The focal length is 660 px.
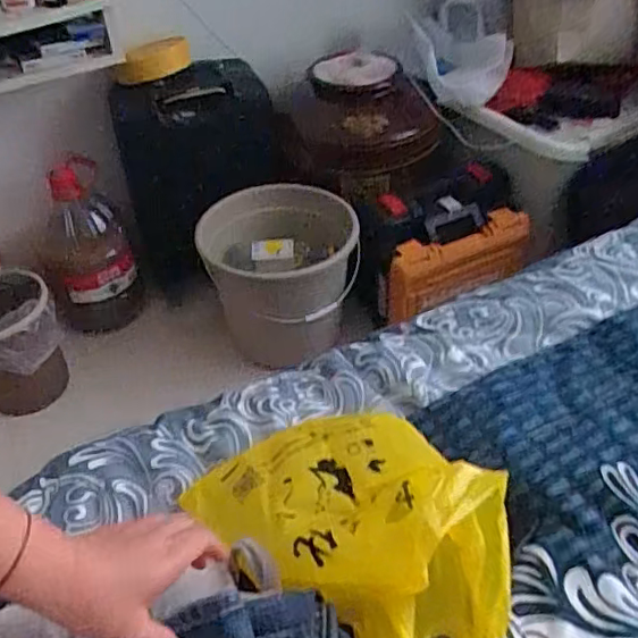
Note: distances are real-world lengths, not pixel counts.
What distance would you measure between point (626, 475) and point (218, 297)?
4.057ft

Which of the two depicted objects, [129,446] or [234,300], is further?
[234,300]

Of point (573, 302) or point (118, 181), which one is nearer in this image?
point (573, 302)

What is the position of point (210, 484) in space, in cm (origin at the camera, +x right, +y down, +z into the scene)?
(-11.0, 16.6, 66.0)

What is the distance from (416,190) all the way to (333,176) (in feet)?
0.676

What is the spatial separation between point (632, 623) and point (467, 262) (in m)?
1.102

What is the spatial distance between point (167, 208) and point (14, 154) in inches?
15.31

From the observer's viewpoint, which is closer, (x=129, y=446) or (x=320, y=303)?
(x=129, y=446)

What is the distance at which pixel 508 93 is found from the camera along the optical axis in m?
1.688

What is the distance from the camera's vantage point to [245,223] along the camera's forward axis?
1.659m

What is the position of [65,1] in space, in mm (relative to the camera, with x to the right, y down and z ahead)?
(-510, -638, 1284)

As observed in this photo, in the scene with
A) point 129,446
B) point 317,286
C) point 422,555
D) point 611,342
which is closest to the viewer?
point 422,555

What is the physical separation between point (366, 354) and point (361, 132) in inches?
35.71

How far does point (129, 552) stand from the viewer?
1.402ft

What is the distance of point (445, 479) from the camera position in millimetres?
539

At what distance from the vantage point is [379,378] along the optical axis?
2.645 feet

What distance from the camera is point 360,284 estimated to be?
1.649m

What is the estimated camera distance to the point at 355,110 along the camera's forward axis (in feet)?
5.199

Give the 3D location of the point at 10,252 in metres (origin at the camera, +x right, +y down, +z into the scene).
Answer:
(-0.796, -0.172, 1.655)

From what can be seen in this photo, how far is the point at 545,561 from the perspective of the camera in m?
0.603

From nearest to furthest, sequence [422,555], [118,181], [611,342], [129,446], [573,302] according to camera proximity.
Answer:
1. [422,555]
2. [129,446]
3. [611,342]
4. [573,302]
5. [118,181]

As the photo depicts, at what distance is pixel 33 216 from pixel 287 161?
666 millimetres

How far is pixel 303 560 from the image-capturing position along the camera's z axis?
20.86 inches
